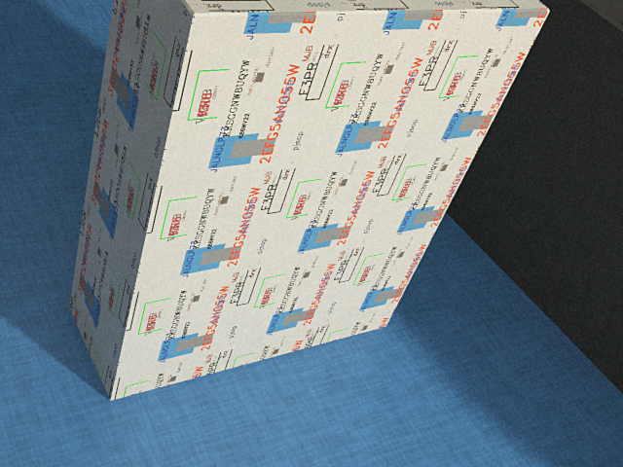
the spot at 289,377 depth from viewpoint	17.0 inches
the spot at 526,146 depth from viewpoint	20.1 inches
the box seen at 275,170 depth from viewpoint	13.1 inches
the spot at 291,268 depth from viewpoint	15.3 inches
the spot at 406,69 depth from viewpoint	13.0 inches
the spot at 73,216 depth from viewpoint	18.6 inches
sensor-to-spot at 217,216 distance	13.2 inches
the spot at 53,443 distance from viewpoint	14.5 inches
